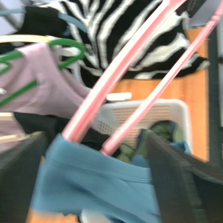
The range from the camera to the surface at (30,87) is 41.7 cm.
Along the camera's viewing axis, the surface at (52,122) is 36.3 cm out.
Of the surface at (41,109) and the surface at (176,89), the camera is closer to the surface at (41,109).
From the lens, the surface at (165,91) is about 69.8 cm away.
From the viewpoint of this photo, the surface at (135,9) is 62.8 cm away.
